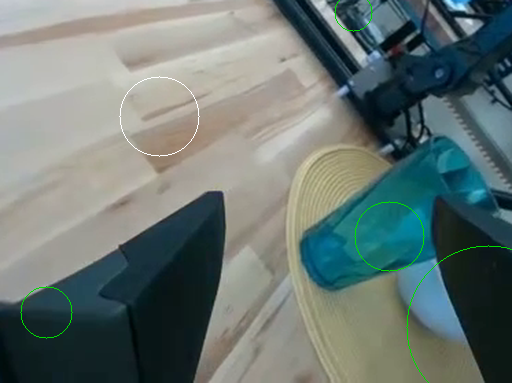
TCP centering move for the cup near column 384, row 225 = 6 centimetres to the right and 13 centimetres down.
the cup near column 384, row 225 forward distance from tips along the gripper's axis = 22 centimetres.
